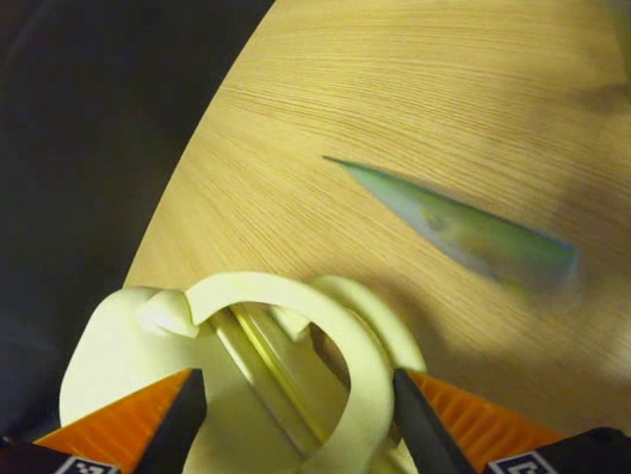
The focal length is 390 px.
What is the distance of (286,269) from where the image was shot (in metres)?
0.306

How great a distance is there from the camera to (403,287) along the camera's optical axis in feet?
0.740

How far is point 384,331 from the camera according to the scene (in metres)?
0.159

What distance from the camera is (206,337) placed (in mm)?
188

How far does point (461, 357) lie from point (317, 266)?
132 mm

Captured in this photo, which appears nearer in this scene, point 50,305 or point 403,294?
point 403,294

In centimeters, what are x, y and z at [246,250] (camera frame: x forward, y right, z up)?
(35.2, -6.4, -1.4)

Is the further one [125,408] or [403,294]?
[403,294]

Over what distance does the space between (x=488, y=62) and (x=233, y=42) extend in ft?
1.383

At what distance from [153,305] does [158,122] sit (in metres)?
0.422

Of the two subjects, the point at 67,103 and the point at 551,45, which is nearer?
the point at 551,45

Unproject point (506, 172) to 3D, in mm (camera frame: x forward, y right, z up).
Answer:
(191, 107, 39)

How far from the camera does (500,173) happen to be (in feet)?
0.633

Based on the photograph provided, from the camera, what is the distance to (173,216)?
0.512 meters

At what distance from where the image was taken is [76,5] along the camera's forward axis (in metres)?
0.315

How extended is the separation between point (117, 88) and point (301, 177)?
33.2cm

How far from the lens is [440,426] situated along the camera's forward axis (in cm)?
10.5

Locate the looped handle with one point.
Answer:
(313, 375)
